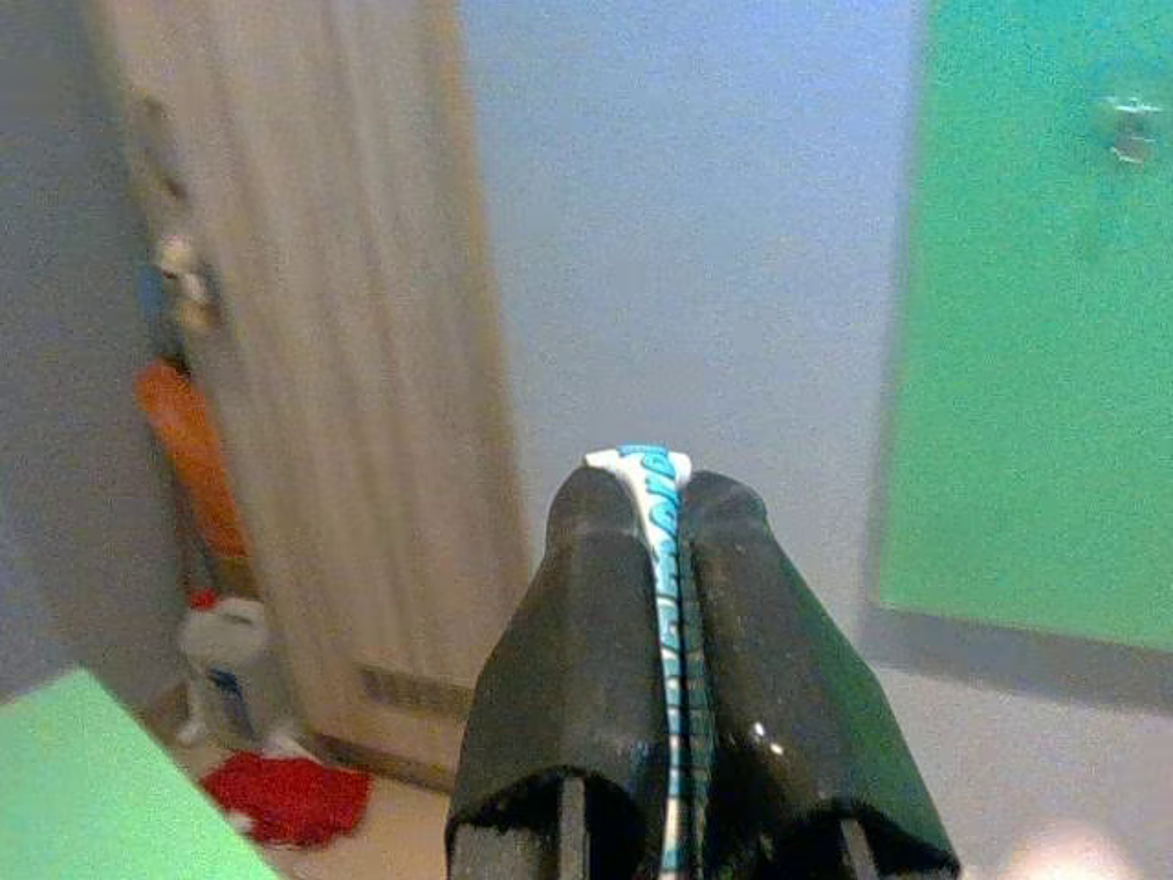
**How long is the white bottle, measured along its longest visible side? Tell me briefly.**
around 0.204 m

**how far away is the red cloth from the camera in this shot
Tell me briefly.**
Approximately 0.942 m.

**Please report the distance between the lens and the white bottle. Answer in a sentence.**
Its depth is about 0.961 m.

